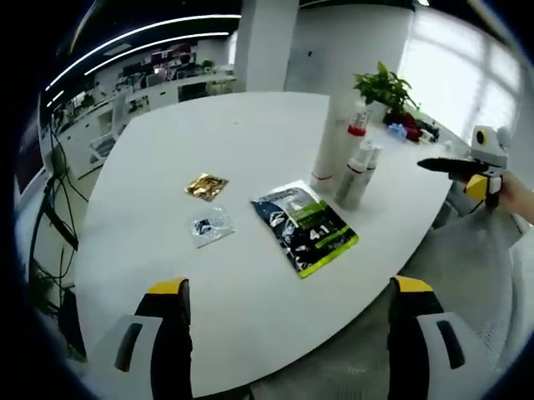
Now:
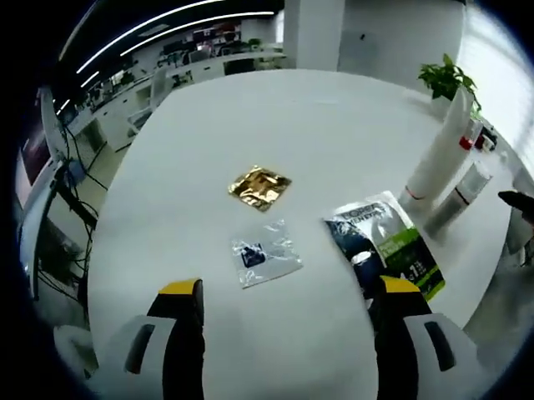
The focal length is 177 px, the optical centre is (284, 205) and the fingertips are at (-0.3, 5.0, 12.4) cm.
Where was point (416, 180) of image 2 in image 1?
[316, 166]
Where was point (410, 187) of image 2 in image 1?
[314, 172]
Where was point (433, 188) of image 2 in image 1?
[334, 170]
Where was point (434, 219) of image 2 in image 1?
[338, 193]
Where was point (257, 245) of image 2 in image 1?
[205, 220]
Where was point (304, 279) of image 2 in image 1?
[237, 238]
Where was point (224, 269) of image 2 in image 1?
[184, 241]
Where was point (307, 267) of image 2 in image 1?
[239, 230]
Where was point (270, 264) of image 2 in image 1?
[215, 231]
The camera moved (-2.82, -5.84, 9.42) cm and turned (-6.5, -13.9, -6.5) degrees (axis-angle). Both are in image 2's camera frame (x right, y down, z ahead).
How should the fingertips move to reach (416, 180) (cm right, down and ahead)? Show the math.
Same point in image 1: (316, 166)
Lens distortion: too large to triangulate
Estimated depth ≈ 17.1 cm
Right of the camera ≈ 16.3 cm
Down from the camera ≈ -3.1 cm
Offset = (right, down, depth) - fingertips = (16.3, -3.1, 17.1) - (-0.3, 5.0, 12.4) = (16.6, -8.1, 4.7) cm
Is that point where the fingertips would close? no
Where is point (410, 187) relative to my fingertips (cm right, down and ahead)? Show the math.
Same point in image 1: (314, 172)
Lens distortion: too large to triangulate
Estimated depth ≈ 18.4 cm
Right of the camera ≈ 16.1 cm
Down from the camera ≈ -2.3 cm
Offset = (right, down, depth) - fingertips = (16.1, -2.3, 18.4) - (-0.3, 5.0, 12.4) = (16.4, -7.3, 6.0) cm
Is that point where the fingertips would close? no
